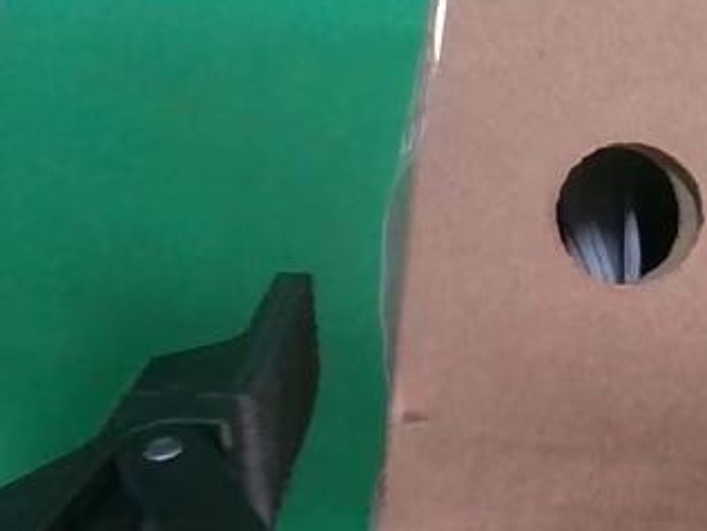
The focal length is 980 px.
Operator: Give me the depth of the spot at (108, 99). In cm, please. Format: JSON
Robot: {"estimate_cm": 39.2}
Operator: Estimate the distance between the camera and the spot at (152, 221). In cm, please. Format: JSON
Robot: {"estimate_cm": 38.6}
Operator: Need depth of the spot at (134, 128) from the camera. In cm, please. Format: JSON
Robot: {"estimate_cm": 39.0}
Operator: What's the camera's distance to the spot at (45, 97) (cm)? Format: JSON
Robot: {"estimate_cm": 39.7}
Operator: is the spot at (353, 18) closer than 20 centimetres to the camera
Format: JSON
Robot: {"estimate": false}
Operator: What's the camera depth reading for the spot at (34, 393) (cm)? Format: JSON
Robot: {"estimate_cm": 38.8}
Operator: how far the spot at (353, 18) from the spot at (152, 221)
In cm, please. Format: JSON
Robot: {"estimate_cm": 10.9}
